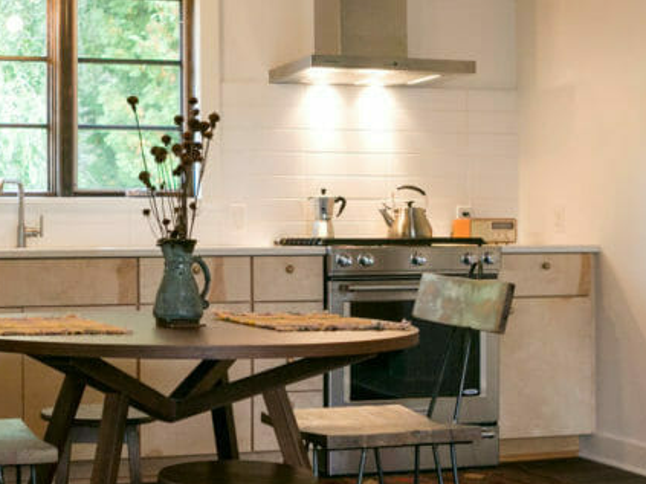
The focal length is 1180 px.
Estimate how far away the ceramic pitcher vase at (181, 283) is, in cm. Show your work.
Opposite edges: (186, 239), (178, 328)
True span ≈ 21.6 cm
Span in pixels = √((186 - 178)² + (328 - 239)²) = 89 px
Distance from the camera = focal length · true span / span in pixels = 1180 · 21.6 / 89 = 286.4 cm
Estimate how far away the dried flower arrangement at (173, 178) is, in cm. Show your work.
Opposite edges: (190, 99), (190, 242)
True span ≈ 32.8 cm
Span in pixels = 242 - 99 = 143 px
Distance from the camera = focal length · true span / span in pixels = 1180 · 32.8 / 143 = 270.7 cm
